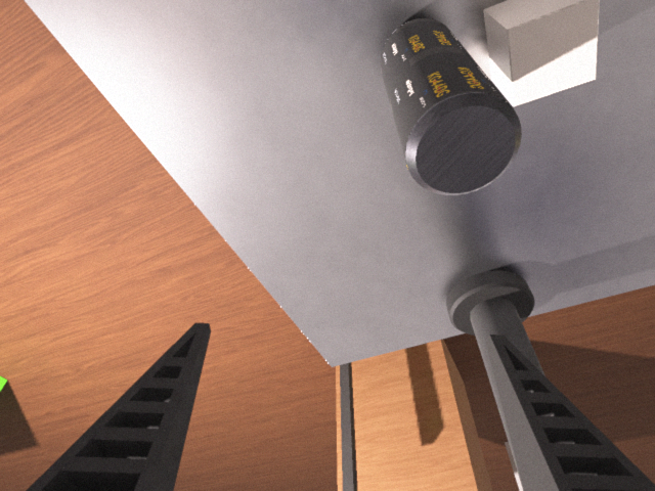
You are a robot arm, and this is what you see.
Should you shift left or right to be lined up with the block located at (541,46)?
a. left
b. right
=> b
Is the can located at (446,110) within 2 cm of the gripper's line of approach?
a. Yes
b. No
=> b
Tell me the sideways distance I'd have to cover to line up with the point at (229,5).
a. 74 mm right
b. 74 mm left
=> b
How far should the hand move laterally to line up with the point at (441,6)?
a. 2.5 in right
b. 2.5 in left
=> a
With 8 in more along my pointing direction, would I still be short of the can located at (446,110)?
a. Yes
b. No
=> b
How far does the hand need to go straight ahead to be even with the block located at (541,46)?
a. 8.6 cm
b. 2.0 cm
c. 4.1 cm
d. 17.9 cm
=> d
